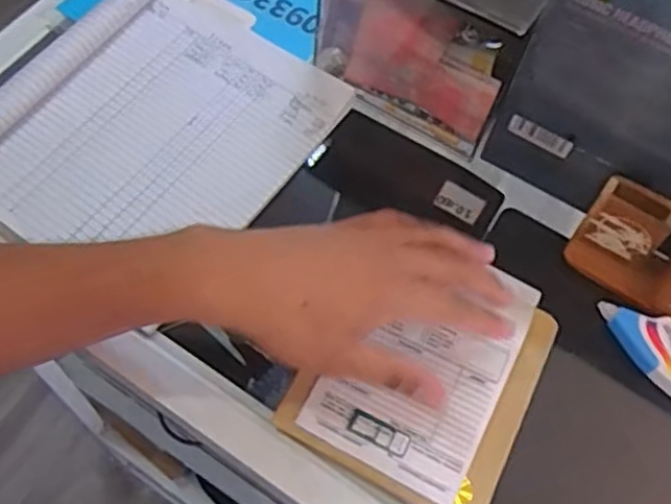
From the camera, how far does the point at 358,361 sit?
39.9 cm

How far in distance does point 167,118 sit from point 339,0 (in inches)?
6.19

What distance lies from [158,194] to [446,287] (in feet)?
0.75

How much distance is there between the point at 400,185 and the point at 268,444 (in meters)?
0.62

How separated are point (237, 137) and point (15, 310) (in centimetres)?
22.3

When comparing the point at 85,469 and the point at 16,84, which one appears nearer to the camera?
the point at 16,84

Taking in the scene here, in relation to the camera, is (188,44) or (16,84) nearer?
(16,84)

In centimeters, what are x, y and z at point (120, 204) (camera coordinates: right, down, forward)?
(-15.2, -3.4, 49.4)

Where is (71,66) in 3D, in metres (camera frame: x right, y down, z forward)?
(-0.201, -0.142, 0.527)

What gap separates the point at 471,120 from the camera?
21.46 inches

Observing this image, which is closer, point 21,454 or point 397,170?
point 397,170

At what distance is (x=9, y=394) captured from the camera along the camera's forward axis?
4.342ft

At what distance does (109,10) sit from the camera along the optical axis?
1.783ft

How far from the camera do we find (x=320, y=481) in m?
1.11

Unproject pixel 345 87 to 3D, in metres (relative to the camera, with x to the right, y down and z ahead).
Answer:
(0.008, -0.130, 0.552)

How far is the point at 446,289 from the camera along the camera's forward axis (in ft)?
1.29

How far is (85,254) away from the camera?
1.265ft

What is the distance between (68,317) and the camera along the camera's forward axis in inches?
14.87

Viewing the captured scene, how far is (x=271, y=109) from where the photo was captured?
21.61 inches

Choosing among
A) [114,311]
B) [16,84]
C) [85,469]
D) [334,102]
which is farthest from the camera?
[85,469]

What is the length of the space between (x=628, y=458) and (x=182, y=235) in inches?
26.43

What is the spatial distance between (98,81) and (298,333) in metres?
0.28

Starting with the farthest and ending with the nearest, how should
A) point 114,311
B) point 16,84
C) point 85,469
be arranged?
point 85,469
point 16,84
point 114,311
